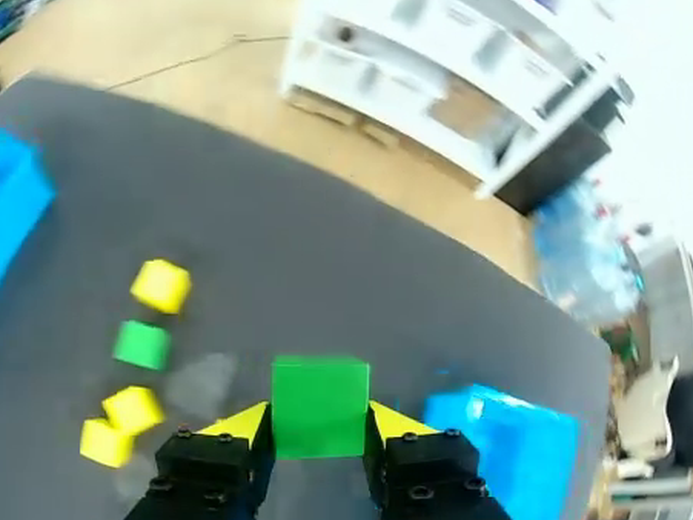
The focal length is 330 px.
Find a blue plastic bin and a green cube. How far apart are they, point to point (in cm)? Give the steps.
Blue plastic bin: at (526, 442), depth ≈ 29.1 cm
Green cube: at (317, 391), depth ≈ 11.7 cm
Gap in the image plane ≈ 26.4 cm
Depth gap = 29.1 - 11.7 = 17.4 cm
Total distance = √(gap in the image plane² + depth gap²) = √(26.4² + 17.4²) = 31.6 cm
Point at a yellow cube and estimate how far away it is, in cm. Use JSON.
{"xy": [160, 285], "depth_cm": 23.2}
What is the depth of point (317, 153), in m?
1.309
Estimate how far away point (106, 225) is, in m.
0.261
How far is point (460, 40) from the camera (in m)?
0.882
